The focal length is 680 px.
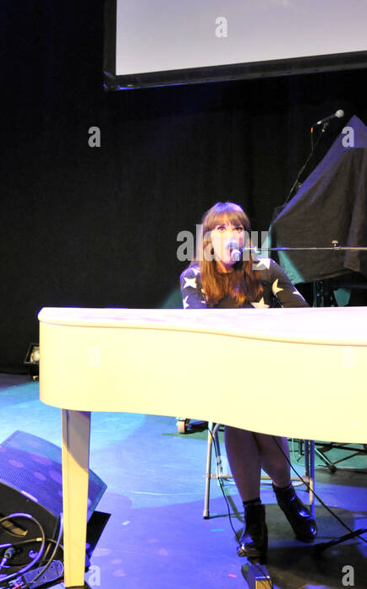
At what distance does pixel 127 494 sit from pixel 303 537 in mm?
839

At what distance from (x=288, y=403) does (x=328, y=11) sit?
328 centimetres

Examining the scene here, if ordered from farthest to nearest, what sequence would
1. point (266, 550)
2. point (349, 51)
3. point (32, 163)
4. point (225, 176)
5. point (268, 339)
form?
point (32, 163) → point (225, 176) → point (349, 51) → point (266, 550) → point (268, 339)

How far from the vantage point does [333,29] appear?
13.3 ft

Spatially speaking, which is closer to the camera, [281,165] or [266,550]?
[266,550]

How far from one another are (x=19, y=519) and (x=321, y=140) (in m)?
2.88

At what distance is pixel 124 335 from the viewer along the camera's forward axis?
1752mm

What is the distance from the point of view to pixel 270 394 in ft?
4.88

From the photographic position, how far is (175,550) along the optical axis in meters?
2.37

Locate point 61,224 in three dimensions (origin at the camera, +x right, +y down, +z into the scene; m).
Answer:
(-1.00, -0.58, 5.72)

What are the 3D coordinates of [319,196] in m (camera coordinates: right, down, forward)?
(0.71, -0.51, 3.53)

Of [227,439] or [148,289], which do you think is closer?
[227,439]

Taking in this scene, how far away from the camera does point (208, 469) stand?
2726 mm

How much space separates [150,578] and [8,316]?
4.19 m

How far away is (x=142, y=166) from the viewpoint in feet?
17.2

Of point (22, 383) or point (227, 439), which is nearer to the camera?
point (227, 439)

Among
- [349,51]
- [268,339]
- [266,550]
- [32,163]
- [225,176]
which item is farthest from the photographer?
[32,163]

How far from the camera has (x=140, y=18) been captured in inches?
188

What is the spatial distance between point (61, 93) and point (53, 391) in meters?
4.18

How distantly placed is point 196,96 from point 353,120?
5.35ft

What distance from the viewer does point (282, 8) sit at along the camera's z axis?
4186 mm

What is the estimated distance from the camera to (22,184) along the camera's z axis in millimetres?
5855

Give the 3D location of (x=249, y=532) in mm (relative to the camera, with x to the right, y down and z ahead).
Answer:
(219, 791, 2278)
